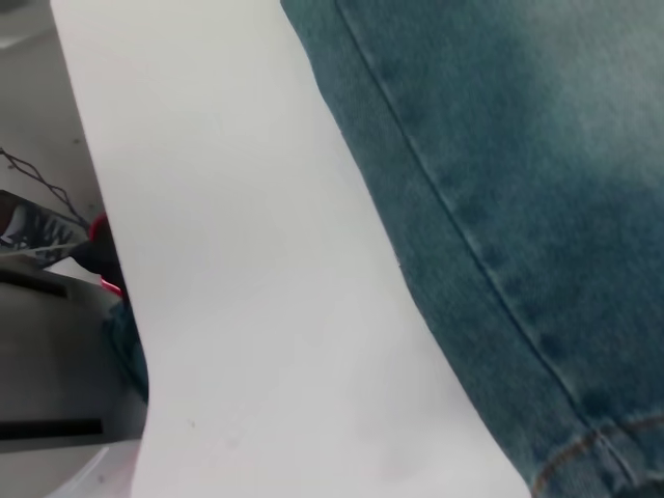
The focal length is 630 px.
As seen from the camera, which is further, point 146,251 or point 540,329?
point 146,251

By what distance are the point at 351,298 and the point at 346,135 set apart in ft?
0.215

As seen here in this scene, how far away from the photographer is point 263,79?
26.8cm

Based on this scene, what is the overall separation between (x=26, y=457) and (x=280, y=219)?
0.416 m

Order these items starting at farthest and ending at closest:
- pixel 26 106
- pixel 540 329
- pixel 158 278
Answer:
pixel 26 106, pixel 158 278, pixel 540 329

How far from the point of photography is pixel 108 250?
0.671 m

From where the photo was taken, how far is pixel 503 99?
0.755ft

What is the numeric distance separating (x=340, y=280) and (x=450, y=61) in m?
0.092

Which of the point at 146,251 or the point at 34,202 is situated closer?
the point at 146,251

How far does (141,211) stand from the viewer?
270 millimetres

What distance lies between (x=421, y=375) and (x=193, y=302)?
0.315ft

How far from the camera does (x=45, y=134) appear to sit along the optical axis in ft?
2.300

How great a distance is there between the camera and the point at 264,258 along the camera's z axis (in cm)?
25.0

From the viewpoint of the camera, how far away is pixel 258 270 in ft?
0.817

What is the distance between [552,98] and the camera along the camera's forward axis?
0.226m

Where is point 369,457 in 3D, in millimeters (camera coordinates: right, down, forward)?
(11, 73, 222)

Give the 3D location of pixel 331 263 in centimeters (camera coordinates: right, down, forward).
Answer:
(-0.3, 0.5, 24.1)

